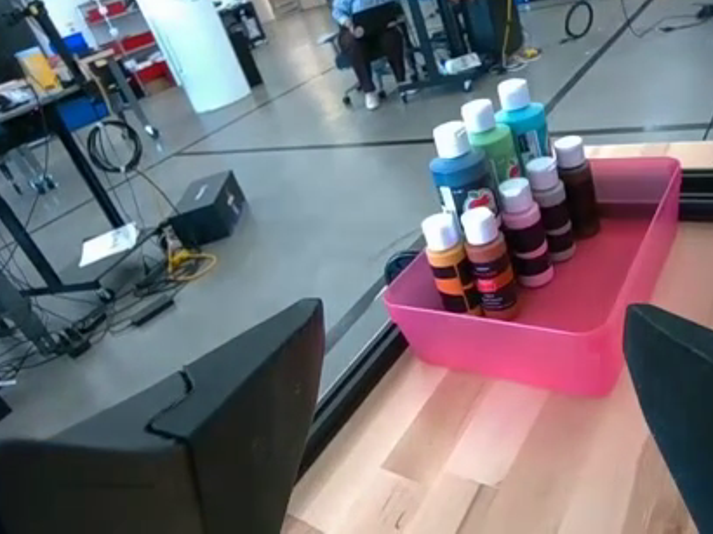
Operator: If you swept your gaze across the photo from one side edge to the other, which edge, right or left, should you start from to reach the white cap seen at x=479, y=220 as early as possible? Answer in JSON.
Robot: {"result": "right"}
Operator: From the camera's perspective, should a hand pushing the brown bottle seen at x=576, y=174 sideways toward the gripper start on its left or right side? Answer in JSON.
Robot: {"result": "right"}
